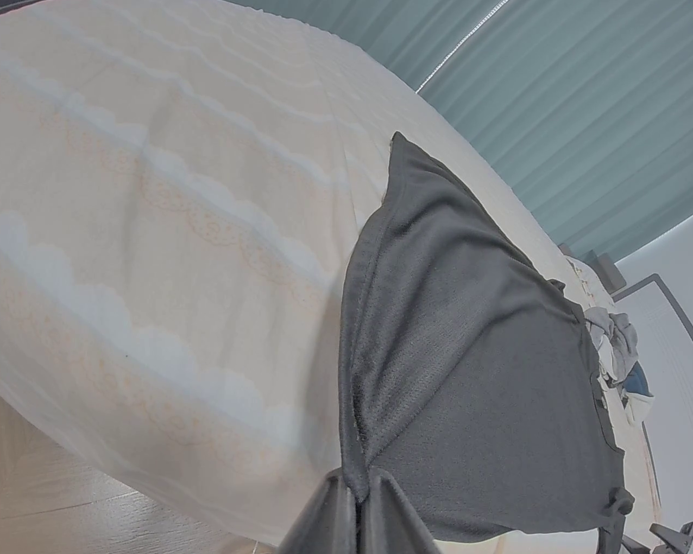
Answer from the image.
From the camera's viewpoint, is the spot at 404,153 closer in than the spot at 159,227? No.
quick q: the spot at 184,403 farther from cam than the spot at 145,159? No.
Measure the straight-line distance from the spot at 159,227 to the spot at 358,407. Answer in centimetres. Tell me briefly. 11.6 centimeters
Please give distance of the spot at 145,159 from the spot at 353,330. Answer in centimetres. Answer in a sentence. The distance is about 13.5 centimeters.
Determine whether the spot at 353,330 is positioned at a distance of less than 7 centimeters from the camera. No.
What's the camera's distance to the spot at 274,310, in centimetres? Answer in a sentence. I'd estimate 12.0 centimeters.
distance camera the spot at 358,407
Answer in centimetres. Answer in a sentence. It's about 11.2 centimeters away.
